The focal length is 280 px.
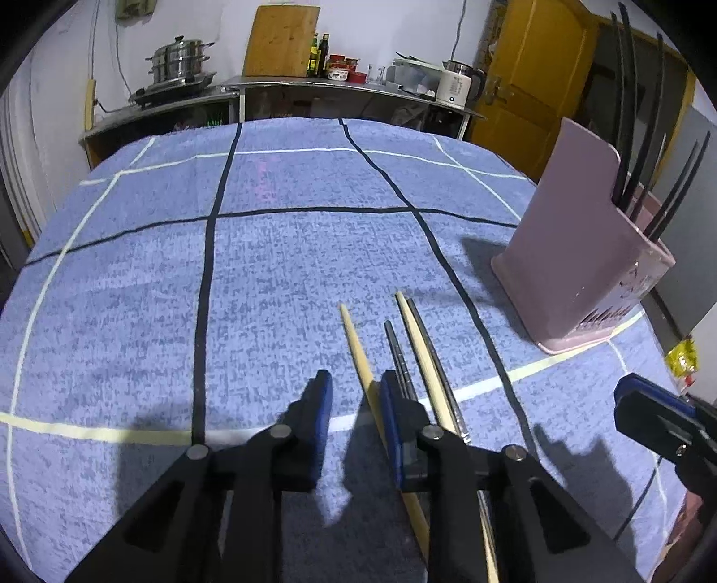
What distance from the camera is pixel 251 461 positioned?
6.1 cm

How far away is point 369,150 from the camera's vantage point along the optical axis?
32.0 centimetres

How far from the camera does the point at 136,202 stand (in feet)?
0.62

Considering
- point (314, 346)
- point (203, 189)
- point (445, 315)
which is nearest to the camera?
point (314, 346)

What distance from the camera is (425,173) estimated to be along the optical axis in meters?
0.30

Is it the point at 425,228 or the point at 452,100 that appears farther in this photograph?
the point at 452,100

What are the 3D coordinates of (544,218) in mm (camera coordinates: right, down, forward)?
(130, -62, 149)

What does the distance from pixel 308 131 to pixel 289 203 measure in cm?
21.7

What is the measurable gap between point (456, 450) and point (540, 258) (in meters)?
0.15

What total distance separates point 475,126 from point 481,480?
1.56 meters

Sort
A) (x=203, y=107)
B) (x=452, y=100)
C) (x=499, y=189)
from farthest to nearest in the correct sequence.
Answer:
(x=452, y=100)
(x=203, y=107)
(x=499, y=189)

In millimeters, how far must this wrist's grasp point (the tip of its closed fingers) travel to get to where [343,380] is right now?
6

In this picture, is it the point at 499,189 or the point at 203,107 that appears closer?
the point at 499,189

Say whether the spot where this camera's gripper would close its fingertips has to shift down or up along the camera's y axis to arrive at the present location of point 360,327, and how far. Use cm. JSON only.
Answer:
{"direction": "up", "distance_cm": 2.4}

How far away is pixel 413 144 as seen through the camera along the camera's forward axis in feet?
1.24

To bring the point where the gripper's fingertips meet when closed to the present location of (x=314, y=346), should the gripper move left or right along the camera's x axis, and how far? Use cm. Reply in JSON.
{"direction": "left", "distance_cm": 2.0}

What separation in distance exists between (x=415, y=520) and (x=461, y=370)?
8.2 cm

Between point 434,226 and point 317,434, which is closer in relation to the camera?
point 317,434

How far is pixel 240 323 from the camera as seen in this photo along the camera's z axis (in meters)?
0.14

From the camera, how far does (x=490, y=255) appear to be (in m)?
0.21

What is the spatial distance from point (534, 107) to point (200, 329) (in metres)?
1.85

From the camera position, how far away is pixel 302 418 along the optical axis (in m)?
0.09

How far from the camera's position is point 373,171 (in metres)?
0.27

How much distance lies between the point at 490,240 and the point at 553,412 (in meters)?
0.16

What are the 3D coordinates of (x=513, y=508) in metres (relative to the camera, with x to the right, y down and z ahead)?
(0.037, 0.047, 0.044)

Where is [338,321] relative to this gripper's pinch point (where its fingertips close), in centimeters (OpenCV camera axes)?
(-0.9, -2.8, 1.7)

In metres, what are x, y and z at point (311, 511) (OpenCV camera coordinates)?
(-0.017, 0.082, 0.088)
